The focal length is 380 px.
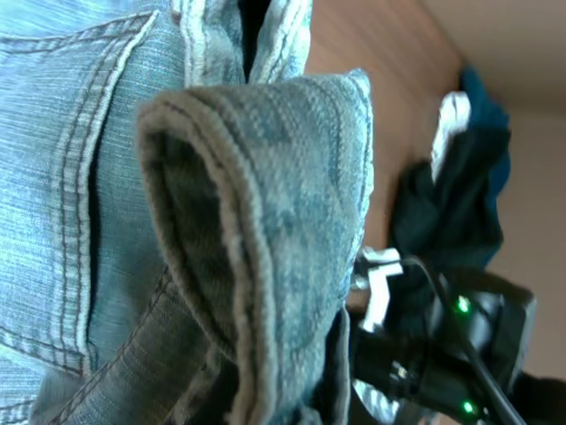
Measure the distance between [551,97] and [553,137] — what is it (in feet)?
0.36

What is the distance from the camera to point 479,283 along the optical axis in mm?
293

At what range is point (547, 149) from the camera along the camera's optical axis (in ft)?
2.52

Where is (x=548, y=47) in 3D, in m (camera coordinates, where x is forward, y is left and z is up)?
(0.547, -0.386, 0.239)

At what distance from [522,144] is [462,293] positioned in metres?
0.66

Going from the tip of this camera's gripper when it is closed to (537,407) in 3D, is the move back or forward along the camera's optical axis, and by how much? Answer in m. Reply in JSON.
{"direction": "forward", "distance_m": 0.184}

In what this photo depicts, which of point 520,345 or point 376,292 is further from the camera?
point 376,292

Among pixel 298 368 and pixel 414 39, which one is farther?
pixel 414 39

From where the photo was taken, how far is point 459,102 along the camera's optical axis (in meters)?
0.61

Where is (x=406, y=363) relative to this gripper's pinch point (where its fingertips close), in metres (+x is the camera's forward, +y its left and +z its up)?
(0.234, -0.107, -0.097)

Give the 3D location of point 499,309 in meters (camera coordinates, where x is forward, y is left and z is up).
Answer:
(0.284, -0.162, -0.073)

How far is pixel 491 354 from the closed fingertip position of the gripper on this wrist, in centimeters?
26.4

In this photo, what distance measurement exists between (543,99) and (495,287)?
60.1cm

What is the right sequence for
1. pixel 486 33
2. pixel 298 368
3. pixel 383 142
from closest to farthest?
pixel 298 368
pixel 383 142
pixel 486 33

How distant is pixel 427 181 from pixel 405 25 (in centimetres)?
21.6

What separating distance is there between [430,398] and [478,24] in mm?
499

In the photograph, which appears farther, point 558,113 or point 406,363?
point 558,113

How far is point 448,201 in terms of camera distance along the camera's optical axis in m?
0.59

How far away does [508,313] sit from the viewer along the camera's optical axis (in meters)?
0.28

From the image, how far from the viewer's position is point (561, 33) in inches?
19.88

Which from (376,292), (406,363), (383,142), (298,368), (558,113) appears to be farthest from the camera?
(558,113)

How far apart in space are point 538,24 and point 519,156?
36.2 centimetres

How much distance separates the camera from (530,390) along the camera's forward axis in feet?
0.97

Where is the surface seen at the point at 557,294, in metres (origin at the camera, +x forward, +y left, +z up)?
(0.692, -0.504, -0.151)

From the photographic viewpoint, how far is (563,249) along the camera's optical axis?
706 millimetres

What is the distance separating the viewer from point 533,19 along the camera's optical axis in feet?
1.61

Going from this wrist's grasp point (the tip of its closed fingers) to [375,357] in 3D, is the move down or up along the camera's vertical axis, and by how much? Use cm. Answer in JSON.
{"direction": "down", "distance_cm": 9.5}
